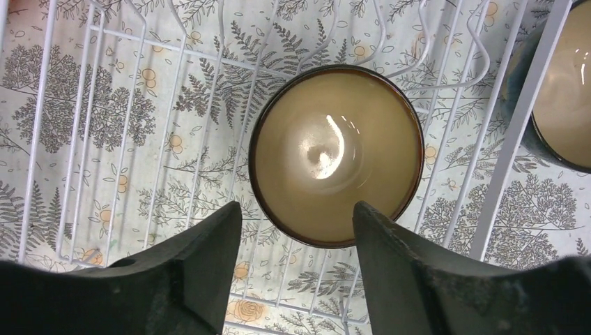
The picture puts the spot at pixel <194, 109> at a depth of 0.261 meters.
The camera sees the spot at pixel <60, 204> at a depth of 0.270 meters.
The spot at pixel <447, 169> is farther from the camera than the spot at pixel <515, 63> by 0.061 meters.
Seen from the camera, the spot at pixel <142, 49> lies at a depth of 0.253 meters.
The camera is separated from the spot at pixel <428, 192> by 0.276 meters.
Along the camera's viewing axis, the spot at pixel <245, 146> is 0.267 meters out.
